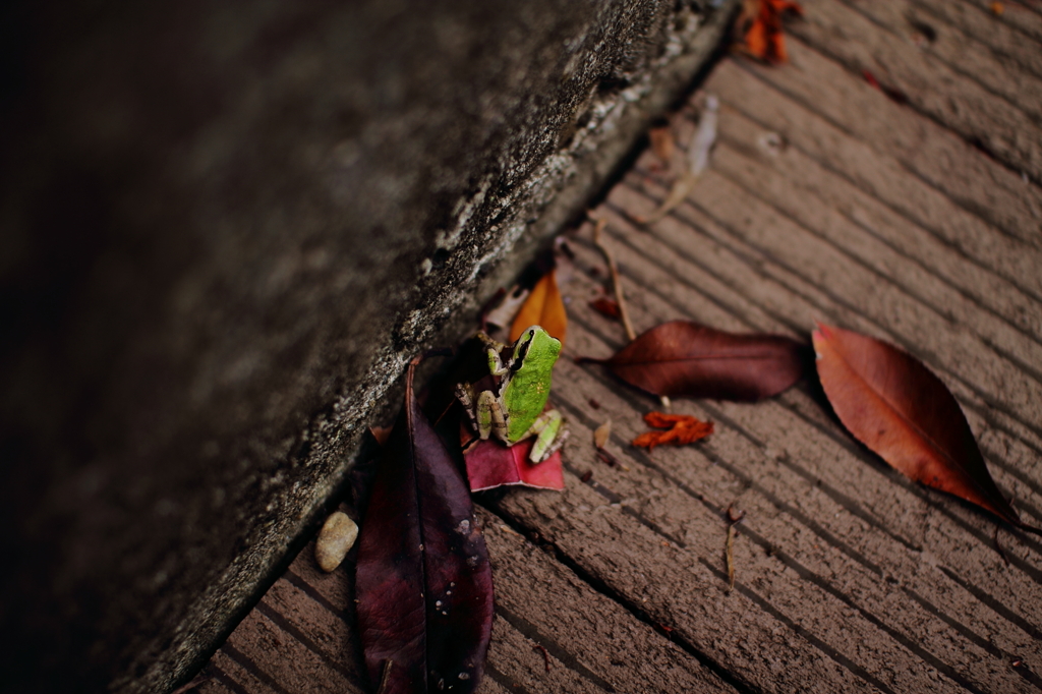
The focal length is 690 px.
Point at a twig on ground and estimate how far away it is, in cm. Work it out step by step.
Pixel: (614, 277)
Edge pixels: (596, 219), (633, 340)
Size in the image = √((633 - 596)² + (340 - 219)²) = 127 px
Real size ≈ 3.7 cm
Distance = focal length · real size / size in the image = 690 · 3.7 / 127 = 20.1 cm
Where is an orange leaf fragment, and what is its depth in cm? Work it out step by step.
Pixel: (674, 431)
Edge pixels: (634, 439), (711, 426)
Size in the image = √((711 - 634)² + (439 - 426)²) = 78 px
Real size ≈ 2.2 cm
Distance = focal length · real size / size in the image = 690 · 2.2 / 78 = 19.5 cm
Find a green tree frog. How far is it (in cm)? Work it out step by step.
Pixel: (518, 394)
Edge pixels: (521, 334), (528, 459)
Size in the image = √((528 - 521)² + (459 - 334)²) = 125 px
Real size ≈ 3.1 cm
Distance = focal length · real size / size in the image = 690 · 3.1 / 125 = 17.1 cm
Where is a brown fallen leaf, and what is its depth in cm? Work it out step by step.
Pixel: (421, 566)
Edge pixels: (415, 359), (427, 691)
Size in the image = √((427 - 415)² + (691 - 359)²) = 332 px
Real size ≈ 7.7 cm
Distance = focal length · real size / size in the image = 690 · 7.7 / 332 = 16.0 cm
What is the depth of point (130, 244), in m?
0.09
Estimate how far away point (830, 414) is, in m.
0.19
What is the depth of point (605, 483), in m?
0.18
